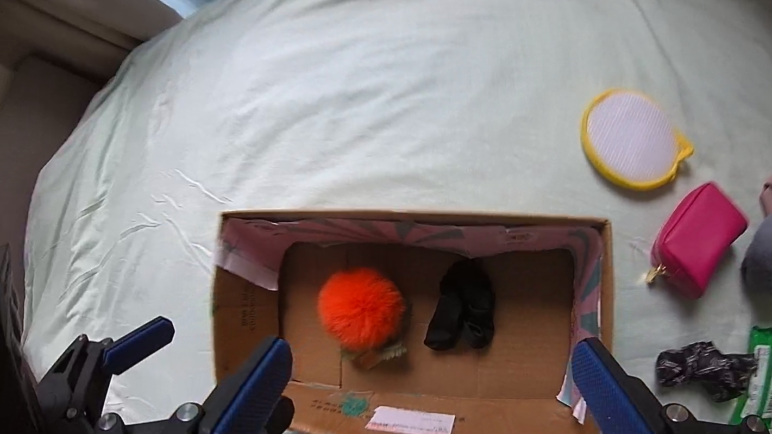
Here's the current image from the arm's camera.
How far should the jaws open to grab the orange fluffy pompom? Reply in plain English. 6.2 centimeters, roughly.
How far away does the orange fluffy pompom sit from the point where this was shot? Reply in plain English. I'd estimate 24.1 centimeters.
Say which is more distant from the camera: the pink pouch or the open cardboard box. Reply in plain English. I think the open cardboard box.
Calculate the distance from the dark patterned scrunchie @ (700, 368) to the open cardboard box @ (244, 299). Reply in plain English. I get 38.5 centimeters.
